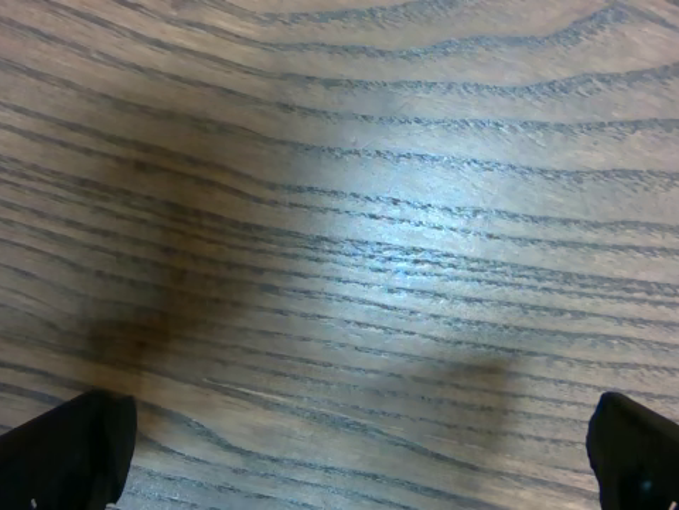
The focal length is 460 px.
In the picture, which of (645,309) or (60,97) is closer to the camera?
(60,97)

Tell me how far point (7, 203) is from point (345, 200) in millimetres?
76

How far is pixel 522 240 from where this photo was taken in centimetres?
11.8

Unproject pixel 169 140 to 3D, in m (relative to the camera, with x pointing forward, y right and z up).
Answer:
(0.106, -0.039, 0.026)

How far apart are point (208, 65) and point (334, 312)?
0.065 meters

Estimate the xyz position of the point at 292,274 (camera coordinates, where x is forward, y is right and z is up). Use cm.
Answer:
(11.1, -1.1, -0.5)

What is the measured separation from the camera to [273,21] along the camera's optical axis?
4.19 inches

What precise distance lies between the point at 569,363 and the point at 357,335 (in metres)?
0.058

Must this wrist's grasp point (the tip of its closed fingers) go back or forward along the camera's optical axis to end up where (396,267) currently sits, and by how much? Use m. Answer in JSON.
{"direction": "forward", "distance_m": 0.019}

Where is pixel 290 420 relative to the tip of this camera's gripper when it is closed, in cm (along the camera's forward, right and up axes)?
(1.8, -1.2, -0.7)

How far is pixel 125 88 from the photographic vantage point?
4.08 inches

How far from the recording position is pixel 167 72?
0.104 metres

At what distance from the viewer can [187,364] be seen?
0.110m

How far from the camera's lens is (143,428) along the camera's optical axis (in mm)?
110

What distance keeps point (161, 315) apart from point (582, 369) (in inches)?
4.30

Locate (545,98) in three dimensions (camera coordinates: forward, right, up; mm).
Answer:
(116, 52, 40)

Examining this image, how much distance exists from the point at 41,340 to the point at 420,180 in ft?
0.318

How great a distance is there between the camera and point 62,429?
7.6cm

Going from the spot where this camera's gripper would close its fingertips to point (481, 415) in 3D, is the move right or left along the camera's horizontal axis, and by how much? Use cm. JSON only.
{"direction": "right", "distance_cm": 3.7}

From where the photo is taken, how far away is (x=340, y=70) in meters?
0.109

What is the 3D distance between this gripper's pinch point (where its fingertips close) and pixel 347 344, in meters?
0.022

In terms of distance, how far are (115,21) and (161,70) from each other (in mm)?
14

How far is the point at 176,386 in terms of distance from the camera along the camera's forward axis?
110 millimetres
